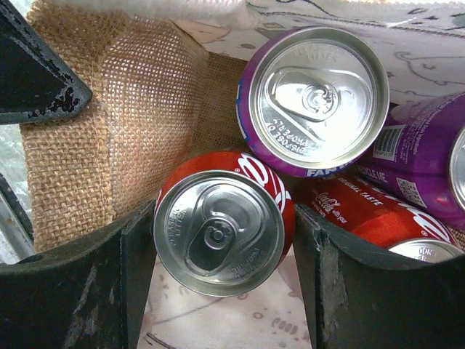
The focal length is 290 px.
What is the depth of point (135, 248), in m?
0.101
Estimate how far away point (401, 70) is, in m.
0.130
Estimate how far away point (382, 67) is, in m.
0.108
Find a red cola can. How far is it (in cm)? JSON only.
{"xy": [225, 223], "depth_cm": 10.9}
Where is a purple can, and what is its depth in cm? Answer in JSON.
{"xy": [312, 103], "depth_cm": 11.2}
